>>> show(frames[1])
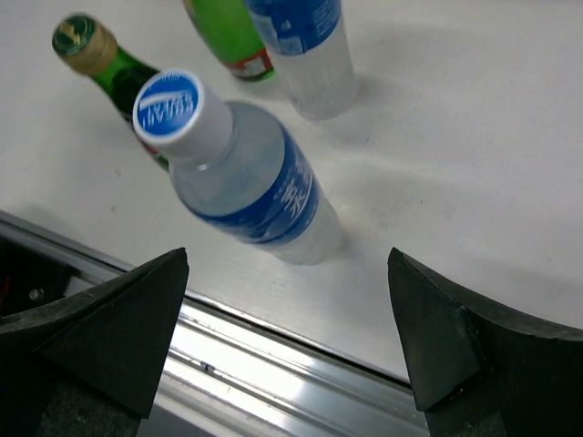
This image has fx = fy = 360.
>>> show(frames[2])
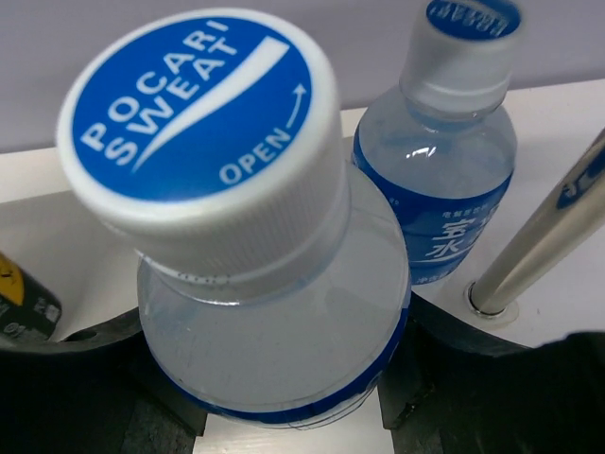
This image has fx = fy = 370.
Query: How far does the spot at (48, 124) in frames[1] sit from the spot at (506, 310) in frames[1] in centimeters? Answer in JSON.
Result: {"estimate_cm": 50.6}
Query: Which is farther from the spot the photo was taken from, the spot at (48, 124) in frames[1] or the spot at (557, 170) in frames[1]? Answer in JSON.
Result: {"estimate": "spot at (48, 124) in frames[1]"}
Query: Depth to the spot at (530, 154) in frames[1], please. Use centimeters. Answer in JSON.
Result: {"estimate_cm": 28.3}
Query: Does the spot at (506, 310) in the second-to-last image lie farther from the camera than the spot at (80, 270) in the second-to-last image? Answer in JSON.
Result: {"estimate": false}
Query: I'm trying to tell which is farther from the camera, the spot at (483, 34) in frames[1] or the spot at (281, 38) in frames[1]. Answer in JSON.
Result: {"estimate": "spot at (483, 34) in frames[1]"}
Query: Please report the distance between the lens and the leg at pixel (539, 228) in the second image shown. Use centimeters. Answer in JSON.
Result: {"estimate_cm": 18.1}
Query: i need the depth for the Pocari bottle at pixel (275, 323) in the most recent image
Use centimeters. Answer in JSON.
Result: {"estimate_cm": 7.1}
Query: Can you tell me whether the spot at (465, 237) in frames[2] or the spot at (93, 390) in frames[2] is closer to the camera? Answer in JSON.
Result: {"estimate": "spot at (93, 390) in frames[2]"}
